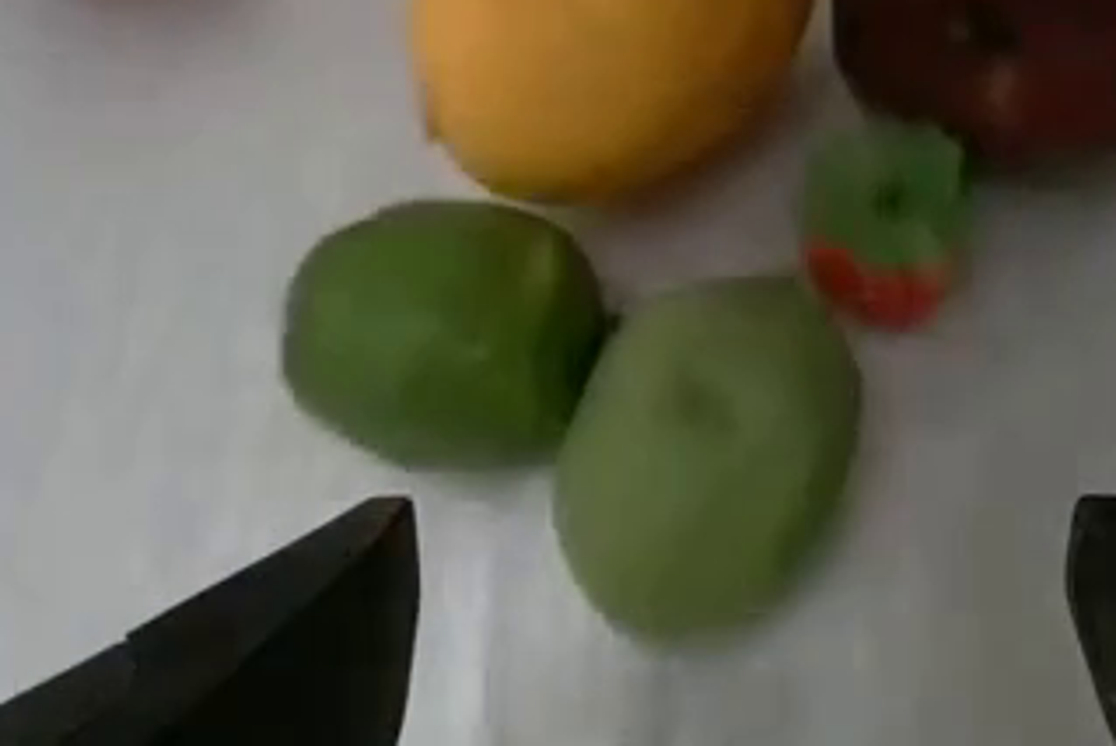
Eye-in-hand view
If the image is rotated 180 degrees, which side of the green fruit at pixel (718, 418) does the small strawberry at pixel (890, 176) end up on: left or right?
Answer: left
Pushing the small strawberry at pixel (890, 176) rightward: does that bring it nearer the image centre?
Answer: no
